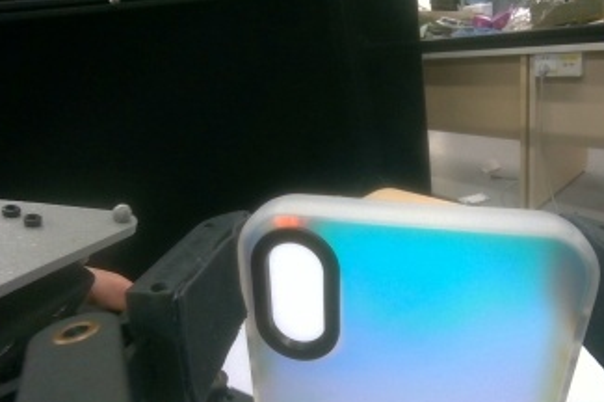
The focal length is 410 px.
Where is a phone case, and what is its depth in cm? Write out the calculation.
Position in the image: (420, 304)
Edges: (249, 312), (590, 312)
Apparent span = 590 - 249 = 341 px
Physical span: about 7.1 cm
Distance from the camera = focal length * physical span / apparent span = 410 * 7.1 / 341 = 8.5 cm
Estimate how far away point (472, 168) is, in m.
2.350
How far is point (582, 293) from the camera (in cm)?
8.0
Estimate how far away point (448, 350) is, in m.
0.086
